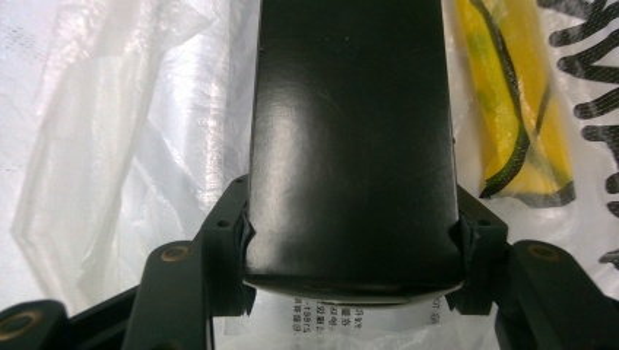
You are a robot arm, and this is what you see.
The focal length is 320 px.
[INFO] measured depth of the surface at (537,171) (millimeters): 133
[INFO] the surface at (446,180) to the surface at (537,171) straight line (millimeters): 81
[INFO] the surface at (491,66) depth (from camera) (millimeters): 134
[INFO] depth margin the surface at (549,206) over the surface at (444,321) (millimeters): 22
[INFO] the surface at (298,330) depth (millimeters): 122
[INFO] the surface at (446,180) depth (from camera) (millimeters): 80
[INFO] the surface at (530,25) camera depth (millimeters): 124
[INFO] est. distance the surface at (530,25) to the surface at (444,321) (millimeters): 119
